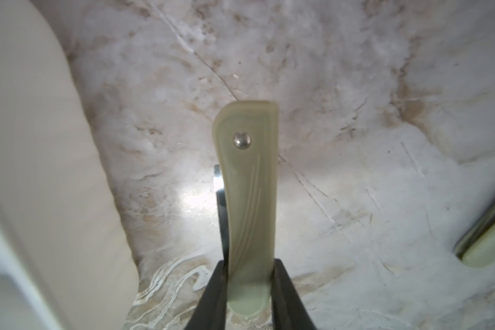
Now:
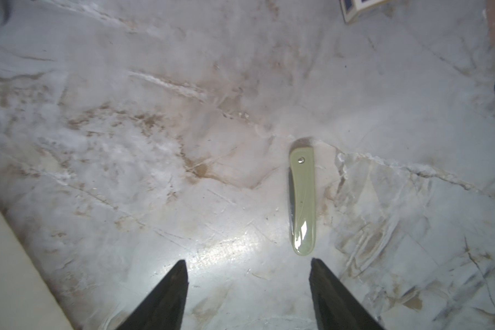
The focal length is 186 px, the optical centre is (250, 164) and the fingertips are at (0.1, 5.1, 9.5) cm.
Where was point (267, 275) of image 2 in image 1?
[398, 270]
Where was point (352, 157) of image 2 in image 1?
out of view
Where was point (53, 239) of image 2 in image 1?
[139, 135]
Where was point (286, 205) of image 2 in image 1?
[483, 204]
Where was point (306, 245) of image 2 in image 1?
[486, 258]
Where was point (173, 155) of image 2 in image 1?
[387, 68]
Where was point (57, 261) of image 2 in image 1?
[136, 168]
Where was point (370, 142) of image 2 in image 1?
out of view
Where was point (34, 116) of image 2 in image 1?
out of view
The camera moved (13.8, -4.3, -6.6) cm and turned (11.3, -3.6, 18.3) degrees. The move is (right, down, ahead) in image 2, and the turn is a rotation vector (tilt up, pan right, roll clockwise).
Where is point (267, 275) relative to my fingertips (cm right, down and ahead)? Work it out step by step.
Match in image 1: (398, 270)
Lens distortion: small
With the camera's turn undone = (398, 270) rotated by (-11.3, 3.6, -18.3) degrees = (476, 266)
Disparity in x = 476 - 267 = 209 px
Pixels from centre = 476 - 250 = 226 px
Depth = (focal length * move right - pixels from centre * move ahead) / disparity = (186 * 13.8 - 226 * (-6.6)) / 209 = (2566.8 - (-1491.6)) / 209 = 4058.4 / 209 = 19.4 cm
Right of the camera ≈ 1.8 cm
Down from the camera ≈ 10.9 cm
From the fingertips = (right, down, depth) - fingertips = (1.8, 10.9, 19.4) - (0.1, 5.1, 9.5) = (1.7, 5.8, 9.9) cm
Between the fingers? no
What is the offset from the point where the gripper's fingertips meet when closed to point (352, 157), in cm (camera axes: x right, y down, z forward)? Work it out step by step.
Match in image 1: out of view, so can't triangulate
Depth ≈ 17.4 cm
Right of the camera = (x - centre x) * depth / focal length = (352 - 250) * 17.4 / 186 = 9.5 cm
Down from the camera = (y - centre y) * depth / focal length = (157 - 164) * 17.4 / 186 = -0.7 cm
From the fingertips = (right, down, depth) - fingertips = (9.5, -0.7, 17.4) - (0.1, 5.1, 9.5) = (9.4, -5.8, 7.9) cm
Between the fingers? no
